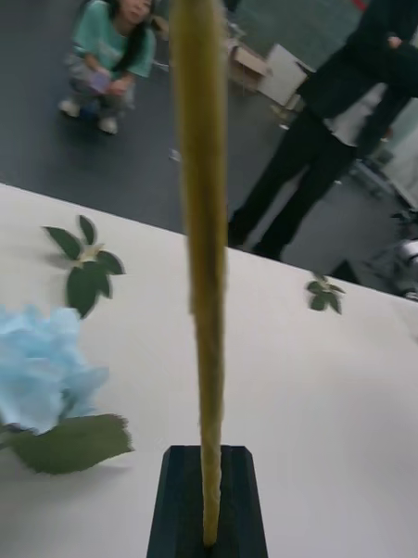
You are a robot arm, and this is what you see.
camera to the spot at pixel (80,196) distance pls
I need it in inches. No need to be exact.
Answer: Close to 69 inches.
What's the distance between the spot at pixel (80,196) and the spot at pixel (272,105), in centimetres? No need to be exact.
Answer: The distance is about 474 centimetres.
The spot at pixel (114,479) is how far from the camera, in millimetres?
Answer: That's 331 millimetres.
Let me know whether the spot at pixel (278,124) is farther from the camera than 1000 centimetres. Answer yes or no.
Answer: no
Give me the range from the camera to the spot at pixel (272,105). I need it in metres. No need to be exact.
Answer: That's 5.58 metres.
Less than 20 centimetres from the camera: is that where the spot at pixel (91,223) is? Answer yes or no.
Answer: no
